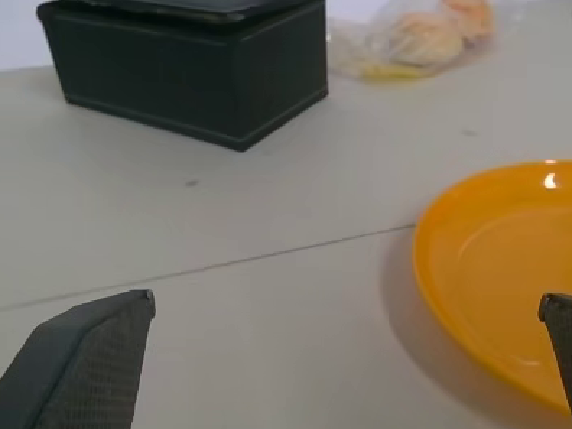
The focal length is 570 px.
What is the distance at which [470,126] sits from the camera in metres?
0.442

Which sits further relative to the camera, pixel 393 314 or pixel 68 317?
pixel 393 314

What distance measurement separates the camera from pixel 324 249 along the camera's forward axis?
0.315m

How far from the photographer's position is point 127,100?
1.568 ft

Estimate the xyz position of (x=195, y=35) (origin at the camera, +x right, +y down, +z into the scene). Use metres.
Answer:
(-0.062, -0.123, 0.404)

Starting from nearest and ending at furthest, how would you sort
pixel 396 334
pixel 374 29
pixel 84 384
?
pixel 84 384
pixel 396 334
pixel 374 29

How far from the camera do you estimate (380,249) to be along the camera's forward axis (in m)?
0.312

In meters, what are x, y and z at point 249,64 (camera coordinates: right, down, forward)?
(-0.025, -0.104, 0.409)

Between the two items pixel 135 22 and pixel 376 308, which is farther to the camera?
pixel 135 22

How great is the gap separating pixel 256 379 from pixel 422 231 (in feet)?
0.371

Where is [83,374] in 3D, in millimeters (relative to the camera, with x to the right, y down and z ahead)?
(-25, 20, 70)

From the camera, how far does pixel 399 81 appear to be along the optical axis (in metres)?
0.529

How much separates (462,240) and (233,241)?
127 millimetres

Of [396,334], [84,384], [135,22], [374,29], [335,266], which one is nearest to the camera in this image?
[84,384]

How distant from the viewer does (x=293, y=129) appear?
1.506 feet

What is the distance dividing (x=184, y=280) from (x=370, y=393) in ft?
0.395

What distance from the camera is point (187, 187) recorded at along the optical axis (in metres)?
0.390

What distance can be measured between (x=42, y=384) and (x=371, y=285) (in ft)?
0.763

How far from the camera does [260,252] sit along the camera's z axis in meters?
0.317

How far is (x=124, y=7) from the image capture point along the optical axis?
432 mm

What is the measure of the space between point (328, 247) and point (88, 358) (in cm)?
24.8

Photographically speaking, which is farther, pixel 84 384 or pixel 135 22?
pixel 135 22
